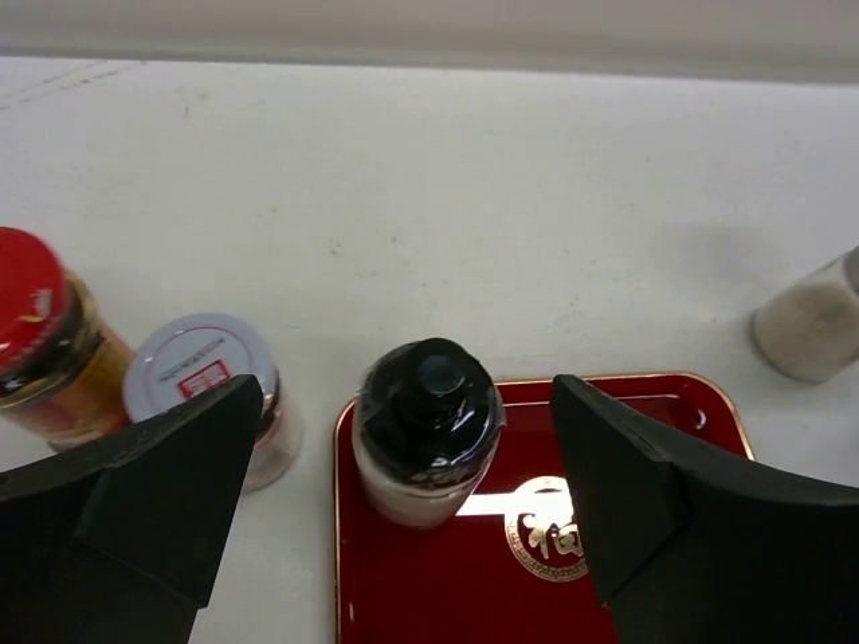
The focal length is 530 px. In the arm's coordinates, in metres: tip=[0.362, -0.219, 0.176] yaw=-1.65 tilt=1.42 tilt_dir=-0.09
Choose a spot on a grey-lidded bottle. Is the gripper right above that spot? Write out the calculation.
Grey-lidded bottle: at (427, 421)
Spot straight below the gripper: (393, 446)
Error right in the picture ≈ 0.012 m
Error up in the picture ≈ 0.006 m
Picture right, in the arm's axes = (cos(yaw), sin(yaw)) = (cos(-1.65), sin(-1.65)) = (-0.079, -0.997)
Picture up, in the arm's axes = (-sin(yaw), cos(yaw)) = (0.997, -0.079)
Move = error right * picture right + error up * picture up = 0.012 * (-0.079, -0.997) + 0.006 * (0.997, -0.079) = (0.005, -0.012) m
New position = tip + move = (0.362, -0.219) + (0.005, -0.012) = (0.367, -0.231) m
Distance to move = sqrt(0.005^2 + (-0.012)^2) = 0.013 m
Lined up (within 0.02 m)? 0.013 < 0.02, so yes
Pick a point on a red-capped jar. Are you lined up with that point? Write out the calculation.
Red-capped jar: at (63, 361)
Spot straight below the gripper: (393, 446)
Error right in the picture ≈ -0.131 m
Error up in the picture ≈ 0.032 m
Picture right, in the arm's axes = (cos(yaw), sin(yaw)) = (cos(-1.65), sin(-1.65)) = (-0.079, -0.997)
Picture up, in the arm's axes = (-sin(yaw), cos(yaw)) = (0.997, -0.079)
Move = error right * picture right + error up * picture up = -0.131 * (-0.079, -0.997) + 0.032 * (0.997, -0.079) = (0.042, 0.128) m
New position = tip + move = (0.362, -0.219) + (0.042, 0.128) = (0.404, -0.091) m
Distance to move = sqrt(0.042^2 + 0.128^2) = 0.135 m
Lined up (within 0.02 m)? 0.135 >= 0.02, so no
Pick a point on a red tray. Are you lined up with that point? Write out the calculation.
Red tray: at (497, 576)
Spot straight below the gripper: (393, 446)
Error right in the picture ≈ 0.062 m
Error up in the picture ≈ -0.033 m
Picture right, in the arm's axes = (cos(yaw), sin(yaw)) = (cos(-1.65), sin(-1.65)) = (-0.079, -0.997)
Picture up, in the arm's axes = (-sin(yaw), cos(yaw)) = (0.997, -0.079)
Move = error right * picture right + error up * picture up = 0.062 * (-0.079, -0.997) + (-0.033) * (0.997, -0.079) = (-0.038, -0.059) m
New position = tip + move = (0.362, -0.219) + (-0.038, -0.059) = (0.324, -0.278) m
Distance to move = sqrt((-0.038)^2 + (-0.059)^2) = 0.070 m
Lined up (within 0.02 m)? 0.070 >= 0.02, so no
